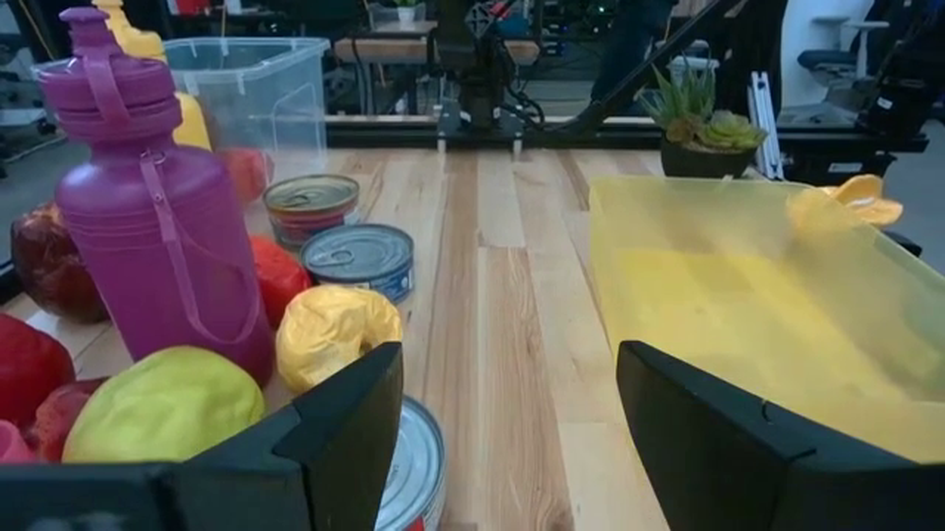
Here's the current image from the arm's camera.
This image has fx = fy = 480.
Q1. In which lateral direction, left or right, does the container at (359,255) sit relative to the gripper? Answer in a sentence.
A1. The side of the gripper that the container at (359,255) is on is the left.

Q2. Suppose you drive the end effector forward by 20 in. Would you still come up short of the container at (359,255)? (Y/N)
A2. N

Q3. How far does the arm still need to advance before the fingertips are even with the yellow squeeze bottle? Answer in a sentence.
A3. Measured along the approach axis, the fingertips are short of the yellow squeeze bottle by 10.3 in.

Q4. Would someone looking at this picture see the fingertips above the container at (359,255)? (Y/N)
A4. N.

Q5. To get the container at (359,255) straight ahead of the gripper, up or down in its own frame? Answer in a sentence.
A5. To aim directly at the container at (359,255), the end effector must shift, in its own frame, down.

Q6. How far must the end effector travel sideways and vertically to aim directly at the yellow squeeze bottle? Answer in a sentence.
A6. In its own frame, the gripper should go toward the yellow squeeze bottle by 9.5 in left and 3.5 in up.

